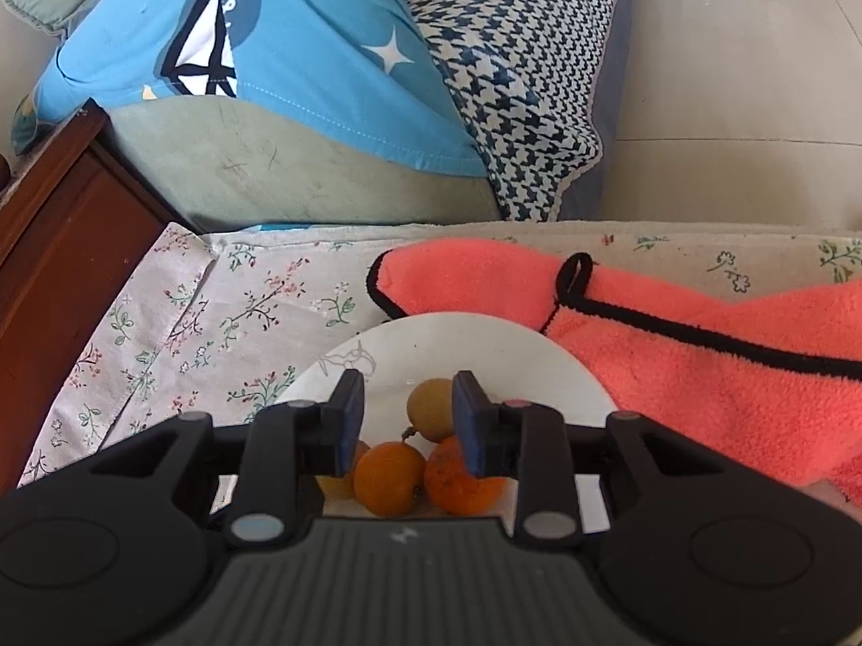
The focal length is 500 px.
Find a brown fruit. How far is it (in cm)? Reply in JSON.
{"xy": [430, 405], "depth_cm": 19.0}
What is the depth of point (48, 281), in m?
0.356
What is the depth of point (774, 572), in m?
0.038
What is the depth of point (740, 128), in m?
0.617
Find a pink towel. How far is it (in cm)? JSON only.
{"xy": [815, 383], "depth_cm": 10.6}
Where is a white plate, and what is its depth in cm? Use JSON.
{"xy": [511, 359], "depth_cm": 19.9}
